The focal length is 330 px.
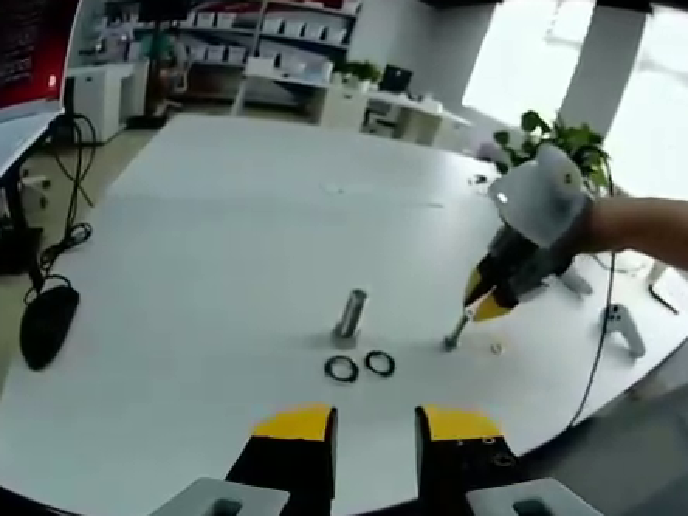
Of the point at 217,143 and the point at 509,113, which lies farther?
the point at 509,113

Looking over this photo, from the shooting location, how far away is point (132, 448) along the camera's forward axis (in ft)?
0.657

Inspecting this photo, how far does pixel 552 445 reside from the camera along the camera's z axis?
0.276 metres

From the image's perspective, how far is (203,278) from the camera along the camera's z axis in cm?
39.2

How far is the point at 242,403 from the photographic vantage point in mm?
271

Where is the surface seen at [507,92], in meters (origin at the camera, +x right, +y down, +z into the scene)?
(1.883, -1.970, 3.156)

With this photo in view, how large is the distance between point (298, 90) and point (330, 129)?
4480 mm

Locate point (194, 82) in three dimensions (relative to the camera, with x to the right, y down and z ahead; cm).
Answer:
(-254.3, -288.3, 448.8)

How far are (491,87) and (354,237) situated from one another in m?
3.975

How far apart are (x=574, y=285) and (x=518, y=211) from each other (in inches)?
20.18

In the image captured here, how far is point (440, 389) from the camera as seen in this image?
1.082 feet

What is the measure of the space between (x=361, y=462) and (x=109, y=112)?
3.794 m

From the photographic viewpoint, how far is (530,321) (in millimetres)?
466

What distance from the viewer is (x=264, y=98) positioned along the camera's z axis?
4.894 m

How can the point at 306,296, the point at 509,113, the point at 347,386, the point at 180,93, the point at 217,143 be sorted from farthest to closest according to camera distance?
the point at 180,93, the point at 509,113, the point at 217,143, the point at 306,296, the point at 347,386

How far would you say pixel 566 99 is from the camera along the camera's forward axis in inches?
90.53

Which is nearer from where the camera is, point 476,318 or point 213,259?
point 476,318

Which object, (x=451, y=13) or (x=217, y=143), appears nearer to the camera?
(x=217, y=143)

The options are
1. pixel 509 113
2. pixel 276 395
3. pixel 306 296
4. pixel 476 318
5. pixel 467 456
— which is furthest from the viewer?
pixel 509 113

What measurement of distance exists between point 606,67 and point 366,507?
3.318 metres

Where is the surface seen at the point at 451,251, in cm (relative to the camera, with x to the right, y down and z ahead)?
(20.2, -1.2, 59.5)

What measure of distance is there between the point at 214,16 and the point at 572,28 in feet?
16.849

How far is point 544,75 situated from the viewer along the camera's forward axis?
2.600 meters
